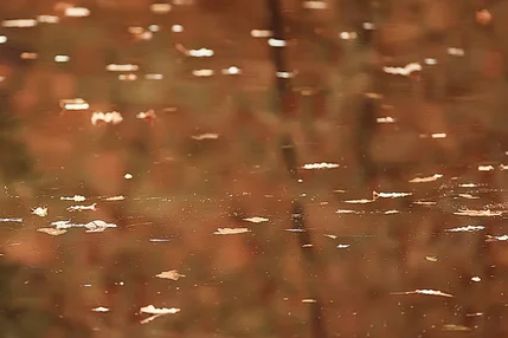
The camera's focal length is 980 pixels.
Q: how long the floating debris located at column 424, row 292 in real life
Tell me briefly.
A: About 0.12 meters, I think.
